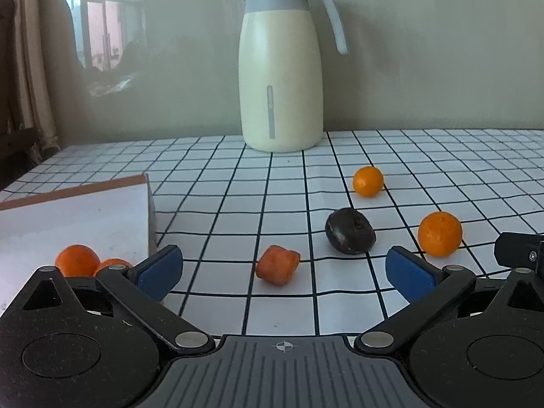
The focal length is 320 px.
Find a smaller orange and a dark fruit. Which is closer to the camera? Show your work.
Smaller orange: pixel (368, 178), depth ≈ 33.6 cm
Dark fruit: pixel (349, 232), depth ≈ 24.8 cm
Compare the depths: 24.8 < 33.6
Closer to the camera: dark fruit
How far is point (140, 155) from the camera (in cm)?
51.5
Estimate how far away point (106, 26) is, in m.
0.541
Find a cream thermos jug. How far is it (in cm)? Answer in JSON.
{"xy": [279, 52], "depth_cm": 43.3}
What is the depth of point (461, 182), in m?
0.362
